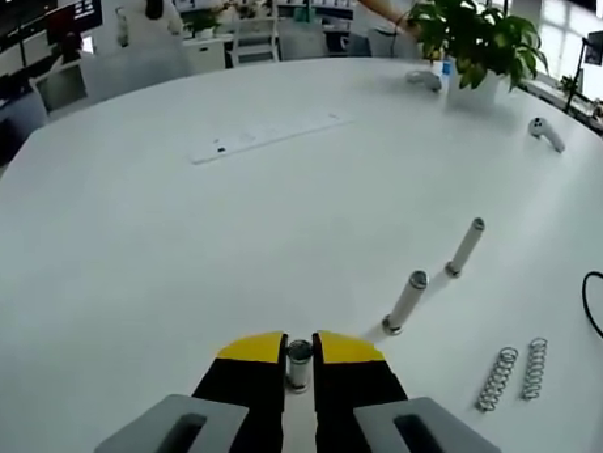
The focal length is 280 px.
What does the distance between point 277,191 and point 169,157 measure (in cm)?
18.4

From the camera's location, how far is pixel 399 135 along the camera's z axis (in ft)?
1.40

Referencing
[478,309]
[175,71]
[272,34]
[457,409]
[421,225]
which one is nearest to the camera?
[457,409]

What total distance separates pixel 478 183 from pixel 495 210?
0.188ft

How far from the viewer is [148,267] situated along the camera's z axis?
217mm

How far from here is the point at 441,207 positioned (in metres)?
0.29

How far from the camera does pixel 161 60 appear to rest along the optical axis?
32.16 inches

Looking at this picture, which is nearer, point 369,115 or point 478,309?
point 478,309

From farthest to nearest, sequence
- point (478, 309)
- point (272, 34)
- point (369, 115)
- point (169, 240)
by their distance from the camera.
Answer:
point (272, 34)
point (369, 115)
point (169, 240)
point (478, 309)

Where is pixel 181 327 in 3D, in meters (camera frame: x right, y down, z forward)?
(-0.087, 0.075, 0.179)

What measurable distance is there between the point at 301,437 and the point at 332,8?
6.23 m

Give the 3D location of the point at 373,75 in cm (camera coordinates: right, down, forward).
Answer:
(23.7, -49.3, 78.8)

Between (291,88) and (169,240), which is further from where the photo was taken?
(291,88)

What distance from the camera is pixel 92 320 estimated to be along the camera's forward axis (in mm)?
171

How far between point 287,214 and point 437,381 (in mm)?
201

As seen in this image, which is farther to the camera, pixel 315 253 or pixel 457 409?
pixel 315 253

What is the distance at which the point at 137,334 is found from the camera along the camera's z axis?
0.17 metres

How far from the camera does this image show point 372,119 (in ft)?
1.56

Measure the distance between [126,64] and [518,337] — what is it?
47.31 inches

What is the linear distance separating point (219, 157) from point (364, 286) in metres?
0.26

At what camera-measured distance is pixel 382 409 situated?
0.188 ft

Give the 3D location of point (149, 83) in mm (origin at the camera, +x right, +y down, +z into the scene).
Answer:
(-573, -524, 819)

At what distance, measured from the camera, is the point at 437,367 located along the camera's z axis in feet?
0.52
